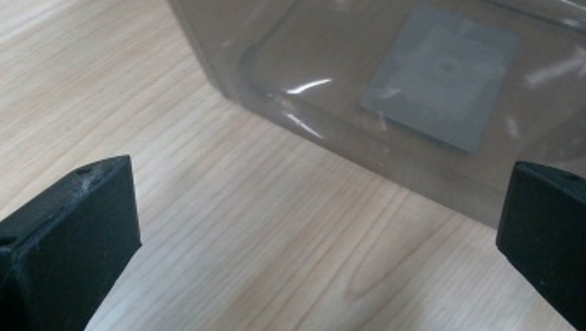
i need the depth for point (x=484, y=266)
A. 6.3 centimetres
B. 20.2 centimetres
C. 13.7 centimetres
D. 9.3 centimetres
C
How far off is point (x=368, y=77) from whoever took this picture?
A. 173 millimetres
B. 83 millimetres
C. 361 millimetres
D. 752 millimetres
A
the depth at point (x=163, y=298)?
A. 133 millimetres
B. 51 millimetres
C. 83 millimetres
A
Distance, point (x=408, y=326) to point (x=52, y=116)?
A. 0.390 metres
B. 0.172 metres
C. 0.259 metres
B
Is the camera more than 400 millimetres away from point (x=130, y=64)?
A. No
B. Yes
A
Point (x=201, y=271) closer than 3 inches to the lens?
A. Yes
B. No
B
